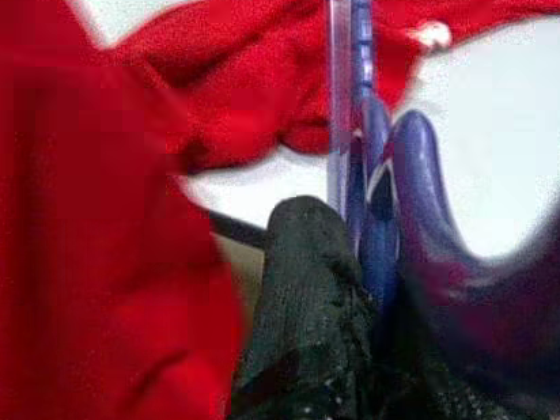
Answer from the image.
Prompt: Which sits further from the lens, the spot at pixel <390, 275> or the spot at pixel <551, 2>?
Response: The spot at pixel <551, 2>

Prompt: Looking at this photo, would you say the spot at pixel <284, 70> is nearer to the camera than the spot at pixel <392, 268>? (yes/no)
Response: No

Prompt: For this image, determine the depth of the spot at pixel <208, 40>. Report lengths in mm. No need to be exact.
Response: 353mm

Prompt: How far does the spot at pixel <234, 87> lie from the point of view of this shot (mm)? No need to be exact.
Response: 334mm

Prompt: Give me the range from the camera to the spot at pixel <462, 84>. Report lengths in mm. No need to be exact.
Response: 439mm

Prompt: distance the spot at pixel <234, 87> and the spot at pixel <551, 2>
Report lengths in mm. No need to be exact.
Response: 408mm

